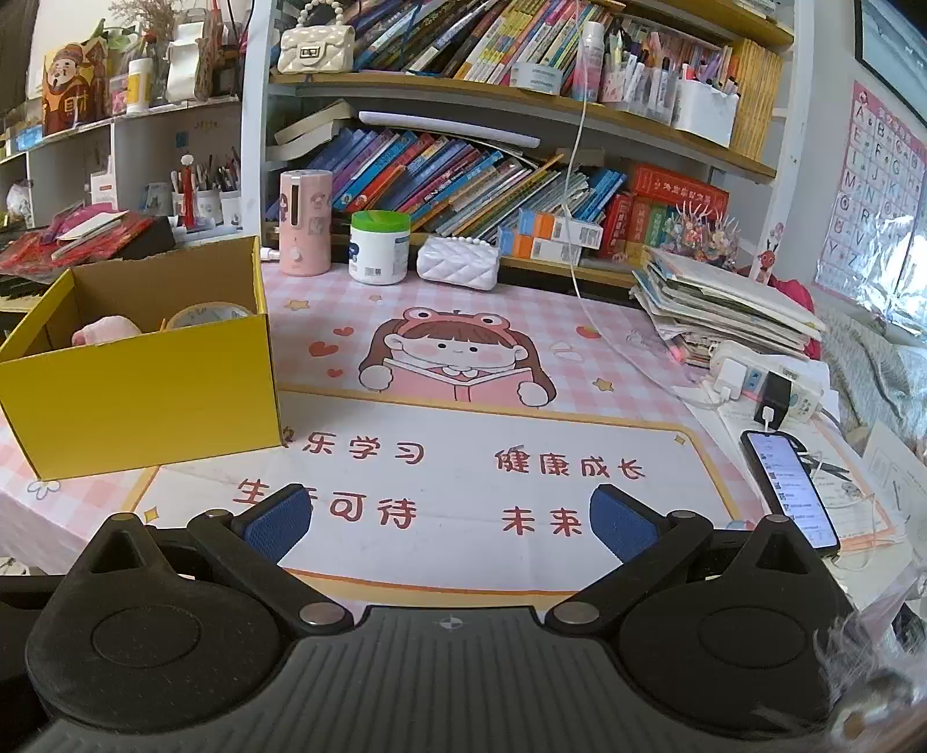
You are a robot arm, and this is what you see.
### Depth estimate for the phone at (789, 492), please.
0.322 m

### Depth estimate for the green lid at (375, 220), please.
0.620 m

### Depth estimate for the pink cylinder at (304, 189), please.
0.582 m

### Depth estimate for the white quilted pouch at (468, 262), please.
0.649 m

